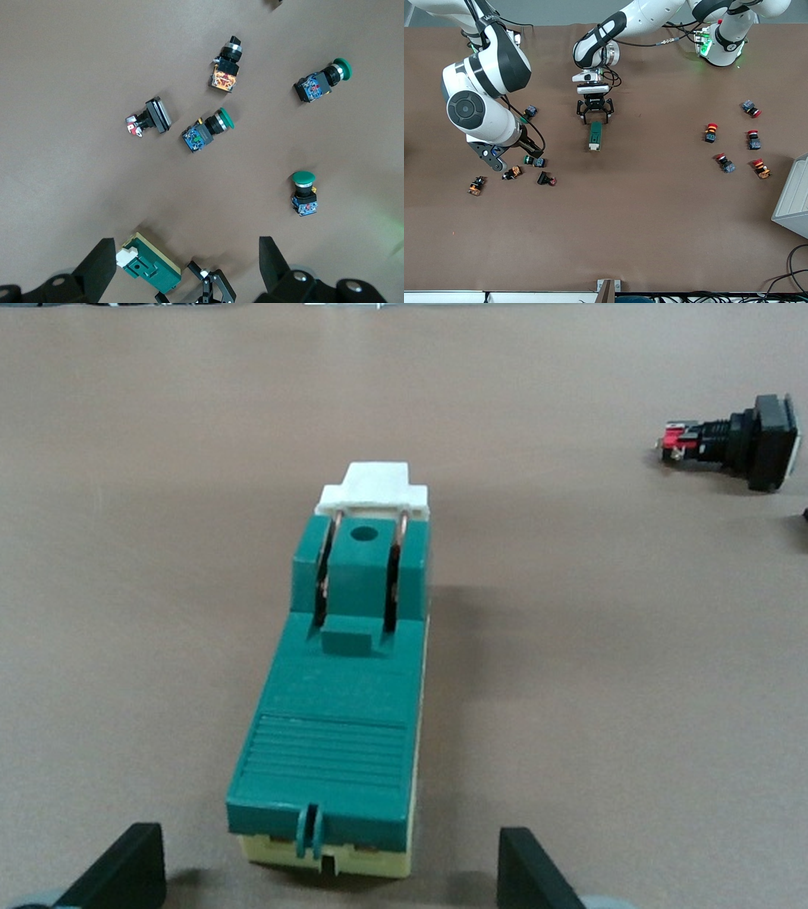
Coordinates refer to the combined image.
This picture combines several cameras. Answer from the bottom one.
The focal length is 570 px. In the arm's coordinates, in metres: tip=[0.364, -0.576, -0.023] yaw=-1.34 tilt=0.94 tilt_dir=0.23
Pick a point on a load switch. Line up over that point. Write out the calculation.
Load switch: pixel (343, 710)
Going straight down, the gripper lands at: (334, 857)
Error right in the picture: about 0.004 m
Error up in the picture: about 0.020 m
Picture right, in the arm's axes = (cos(yaw), sin(yaw)) = (cos(-1.34), sin(-1.34)) = (0.229, -0.973)
Picture up, in the arm's axes = (-sin(yaw), cos(yaw)) = (0.973, 0.229)
Move = error right * picture right + error up * picture up = 0.004 * (0.229, -0.973) + 0.020 * (0.973, 0.229) = (0.020, 0.001) m
New position = tip + move = (0.364, -0.576) + (0.020, 0.001) = (0.384, -0.575) m
Length of the move = sqrt(0.020^2 + 0.001^2) = 0.02002 m
Lined up already (within 0.02 m)? 0.02002 >= 0.02, so no
